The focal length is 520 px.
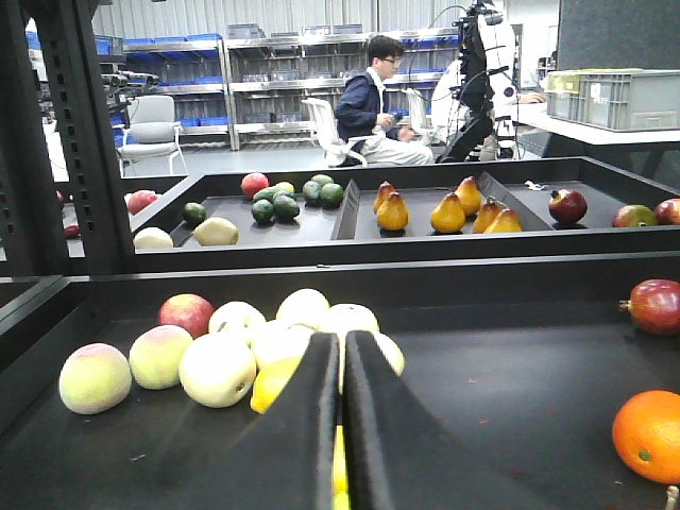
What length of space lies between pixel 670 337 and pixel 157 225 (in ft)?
3.250

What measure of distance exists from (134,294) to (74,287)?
91mm

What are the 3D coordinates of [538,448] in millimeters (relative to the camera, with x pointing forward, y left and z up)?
(522, -199, -206)

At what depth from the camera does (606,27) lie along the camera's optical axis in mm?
2851

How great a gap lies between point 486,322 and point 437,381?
17.7 cm

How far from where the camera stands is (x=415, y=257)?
0.925 m

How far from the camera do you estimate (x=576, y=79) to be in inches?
92.43

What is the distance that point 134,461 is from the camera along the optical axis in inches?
21.15

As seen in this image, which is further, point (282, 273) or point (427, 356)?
point (282, 273)

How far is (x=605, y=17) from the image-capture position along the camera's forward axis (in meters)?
2.835

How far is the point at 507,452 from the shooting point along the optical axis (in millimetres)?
520

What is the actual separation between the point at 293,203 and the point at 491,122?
1.440 meters

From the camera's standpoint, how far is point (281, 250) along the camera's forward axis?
921mm

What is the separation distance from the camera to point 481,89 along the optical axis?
2.353m

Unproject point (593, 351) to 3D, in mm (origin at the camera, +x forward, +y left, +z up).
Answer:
(689, -335, -145)

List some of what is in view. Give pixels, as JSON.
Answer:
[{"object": "lemon", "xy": [271, 389]}]

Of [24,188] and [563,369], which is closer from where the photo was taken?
[563,369]

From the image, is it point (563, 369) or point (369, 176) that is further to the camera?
point (369, 176)
